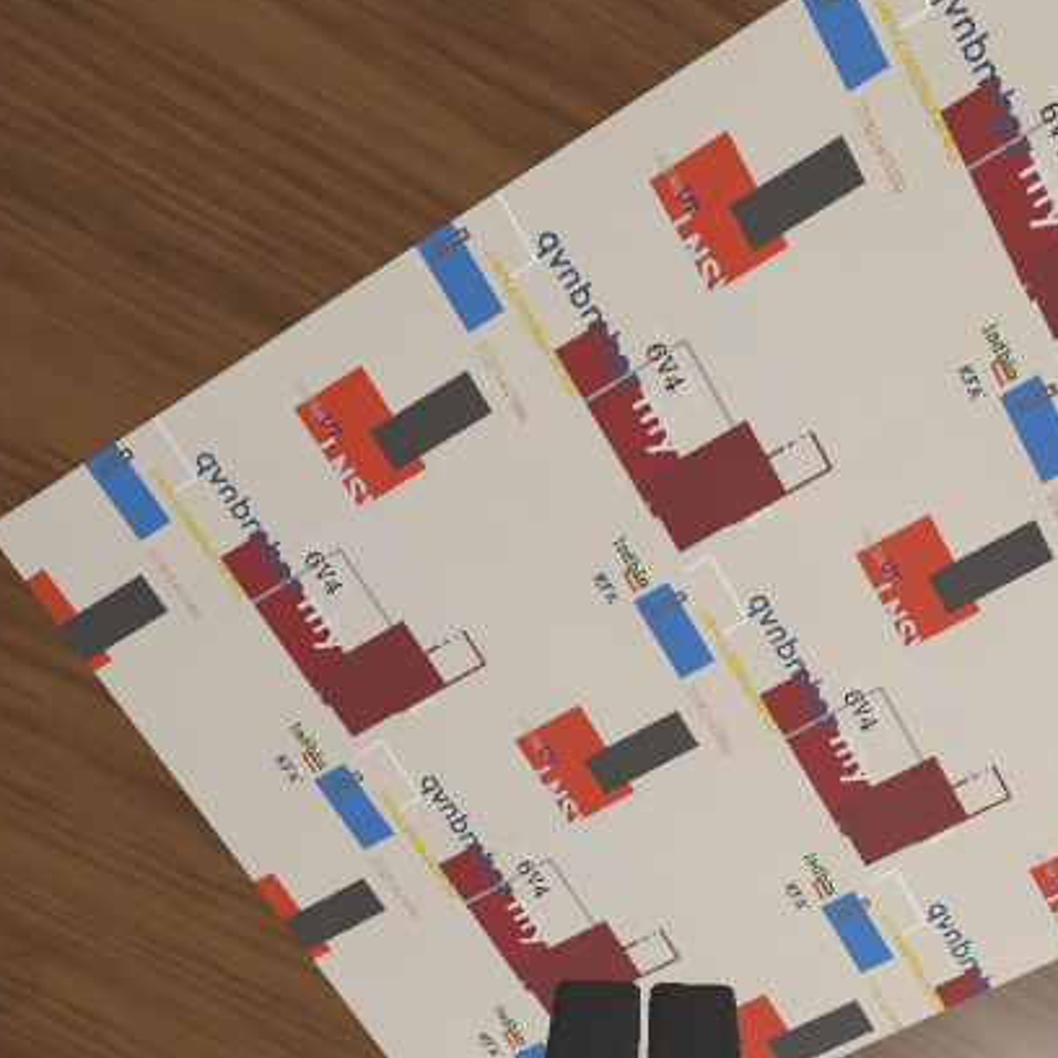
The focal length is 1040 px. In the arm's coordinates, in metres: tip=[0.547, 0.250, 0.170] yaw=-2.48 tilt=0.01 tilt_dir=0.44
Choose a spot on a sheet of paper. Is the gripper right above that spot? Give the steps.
Sheet of paper: at (825, 525)
Where the gripper would land: (660, 696)
Gap right in the picture ≈ 0.034 m
Gap up in the picture ≈ 0.039 m
Picture right, in the arm's axes = (cos(yaw), sin(yaw)) = (cos(-2.48), sin(-2.48)) = (-0.789, -0.614)
Picture up, in the arm's axes = (-sin(yaw), cos(yaw)) = (0.614, -0.789)
Move = gap right · picture right + gap up · picture up = 0.034 · (-0.789, -0.614) + 0.039 · (0.614, -0.789) = (-0.003, -0.052) m
New position = tip + move = (0.547, 0.250) + (-0.003, -0.052) = (0.544, 0.198) m
Length of the move = √((-0.003)² + (-0.052)²) = 0.052 m
Lined up (within 0.02 m)? 0.052 ≥ 0.02, so no
